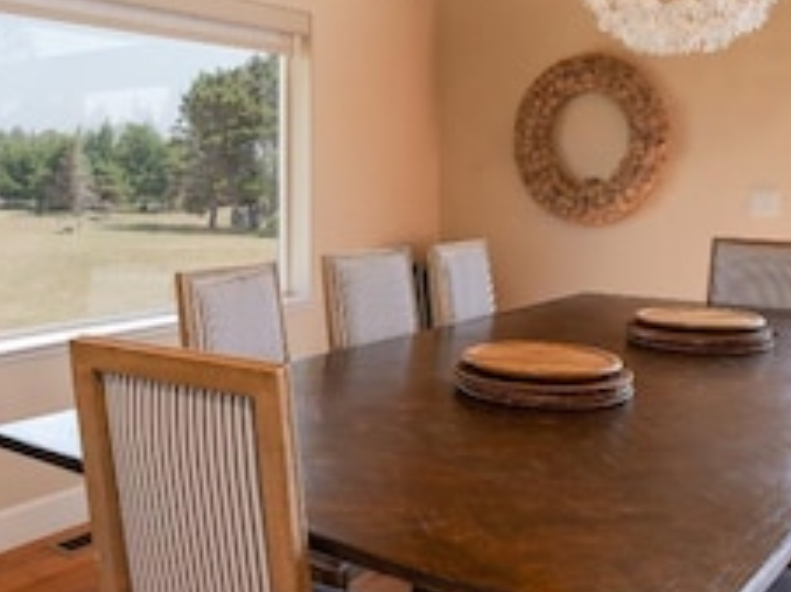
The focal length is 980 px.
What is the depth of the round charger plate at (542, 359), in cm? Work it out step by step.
Opposite edges: (460, 357), (626, 367)
Actual size ≈ 37.7 cm
Size in pixels = √((626 - 460)² + (367 - 357)²) = 166 px
Depth = focal length · actual size / size in pixels = 980 · 37.7 / 166 = 222.6 cm
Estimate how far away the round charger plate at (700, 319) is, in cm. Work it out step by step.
Opposite edges: (632, 319), (767, 321)
Actual size ≈ 38.1 cm
Size in pixels = √((767 - 632)² + (321 - 319)²) = 135 px
Depth = focal length · actual size / size in pixels = 980 · 38.1 / 135 = 276.6 cm
